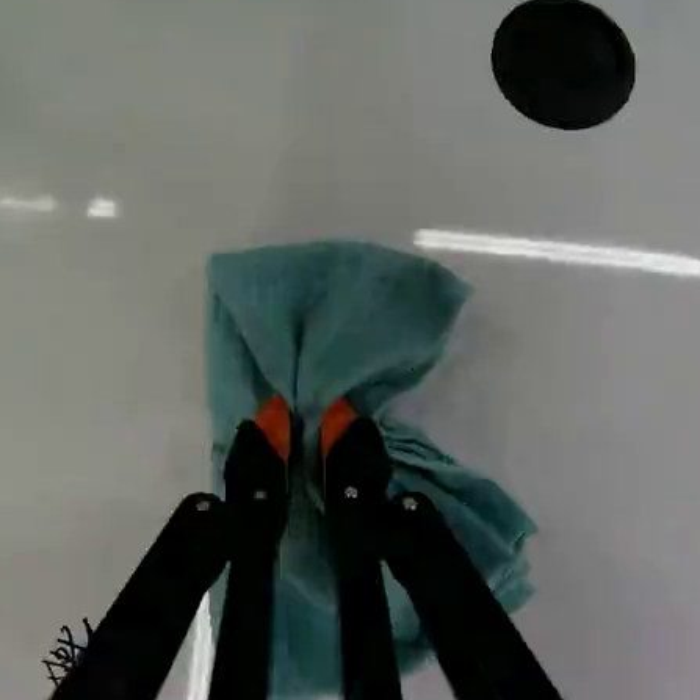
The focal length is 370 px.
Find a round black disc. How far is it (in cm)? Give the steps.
Position in the image: (561, 61)
Edge pixels: (511, 11), (615, 115)
Span in pixels = sqrt((615 - 511)**2 + (115 - 11)**2) = 147 px
Real span ~ 9.1 cm
Depth = focal length * real span / span in pixels = 370 * 9.1 / 147 = 22.9 cm
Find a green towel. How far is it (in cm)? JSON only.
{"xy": [335, 306], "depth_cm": 17.8}
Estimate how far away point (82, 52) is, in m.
0.230
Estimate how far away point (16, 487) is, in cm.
21.1
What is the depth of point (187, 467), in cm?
21.0
